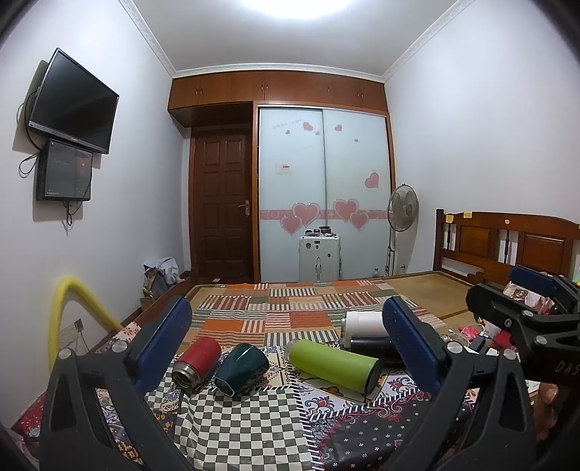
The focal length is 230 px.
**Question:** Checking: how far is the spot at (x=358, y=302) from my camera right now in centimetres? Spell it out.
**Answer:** One hundred eighteen centimetres

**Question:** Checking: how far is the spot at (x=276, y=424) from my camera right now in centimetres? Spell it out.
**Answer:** Twenty-five centimetres

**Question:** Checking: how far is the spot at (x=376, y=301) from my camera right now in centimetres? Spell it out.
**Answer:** One hundred sixteen centimetres

